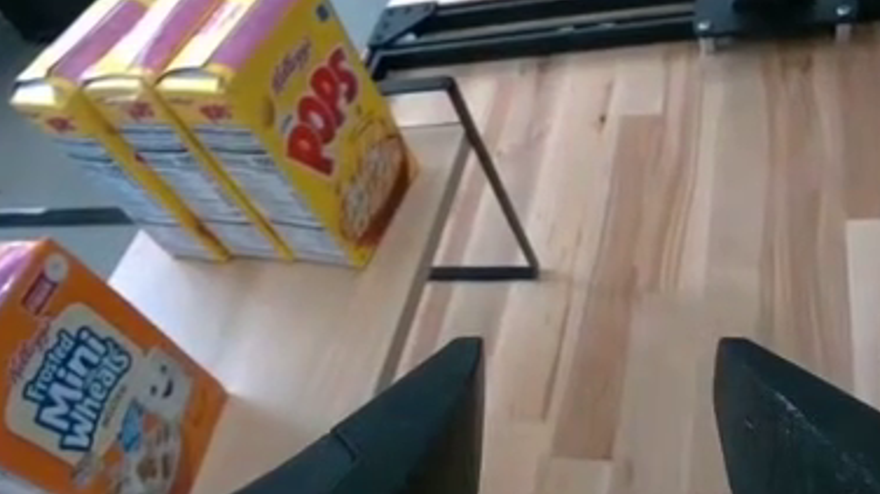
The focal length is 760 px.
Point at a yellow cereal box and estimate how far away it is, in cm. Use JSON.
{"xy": [267, 87], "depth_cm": 31.0}
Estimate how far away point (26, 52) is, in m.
3.131
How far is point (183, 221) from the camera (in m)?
0.382
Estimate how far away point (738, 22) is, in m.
0.616
